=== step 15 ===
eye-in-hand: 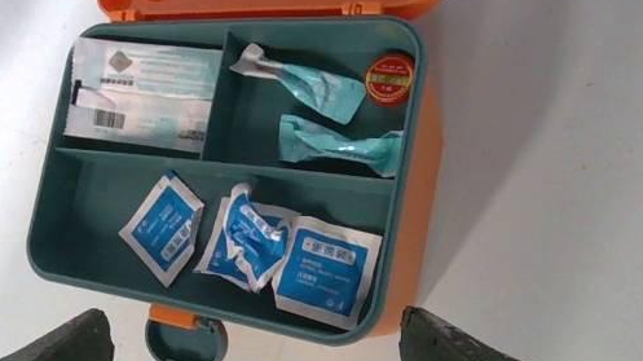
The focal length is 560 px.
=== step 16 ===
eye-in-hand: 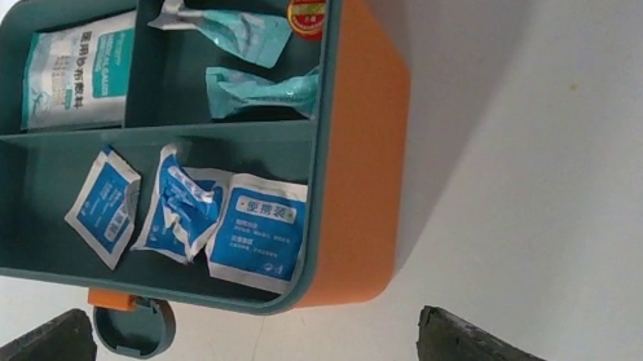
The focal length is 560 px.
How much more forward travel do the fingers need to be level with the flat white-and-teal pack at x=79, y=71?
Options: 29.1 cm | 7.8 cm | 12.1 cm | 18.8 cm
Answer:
18.8 cm
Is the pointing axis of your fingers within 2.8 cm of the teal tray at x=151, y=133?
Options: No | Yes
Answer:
No
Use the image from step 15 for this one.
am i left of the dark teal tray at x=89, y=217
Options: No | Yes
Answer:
No
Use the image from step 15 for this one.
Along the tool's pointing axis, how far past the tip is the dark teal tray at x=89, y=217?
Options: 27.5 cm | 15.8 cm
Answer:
15.8 cm
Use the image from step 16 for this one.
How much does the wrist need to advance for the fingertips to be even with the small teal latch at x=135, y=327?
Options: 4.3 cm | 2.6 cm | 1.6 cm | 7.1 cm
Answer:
7.1 cm
